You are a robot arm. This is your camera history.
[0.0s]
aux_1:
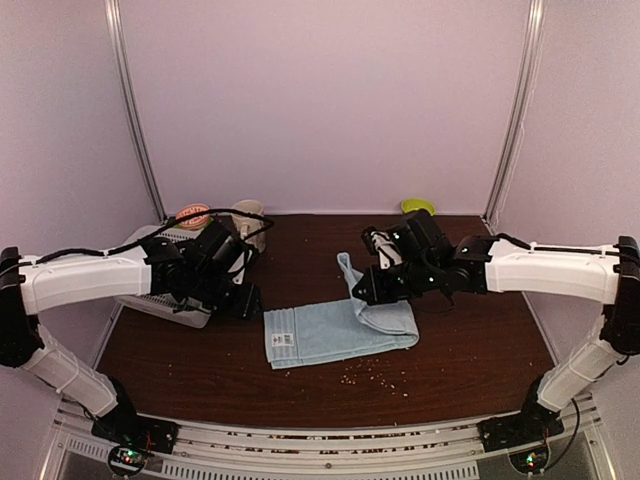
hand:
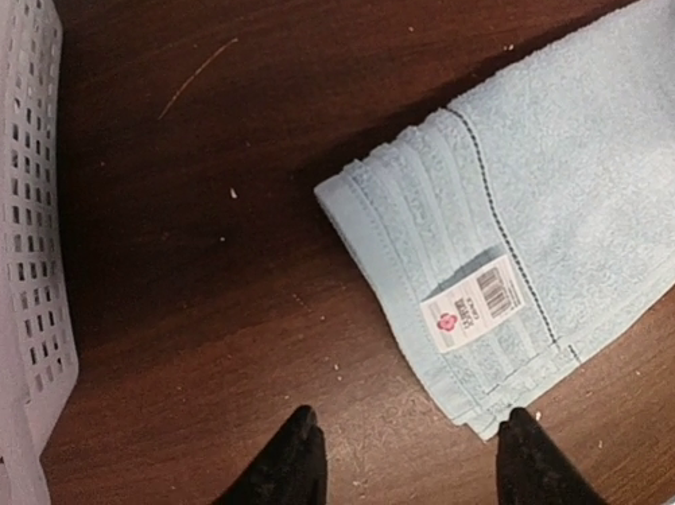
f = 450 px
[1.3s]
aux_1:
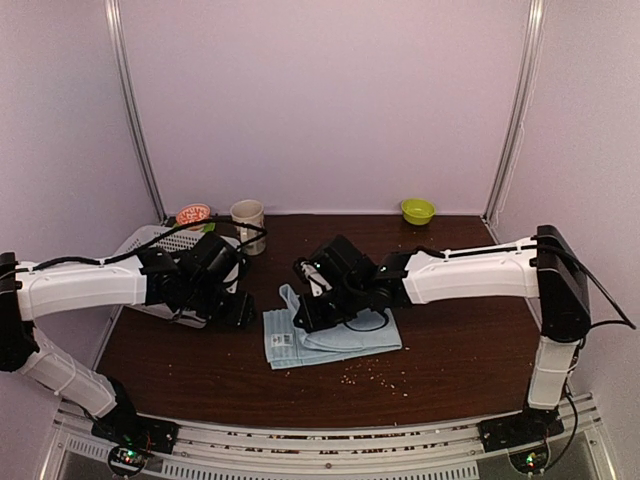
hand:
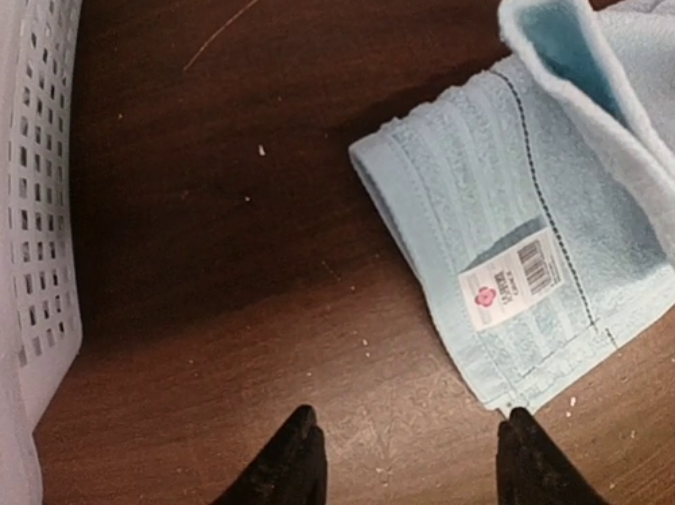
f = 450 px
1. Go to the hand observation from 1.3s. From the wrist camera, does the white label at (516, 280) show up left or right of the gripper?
right
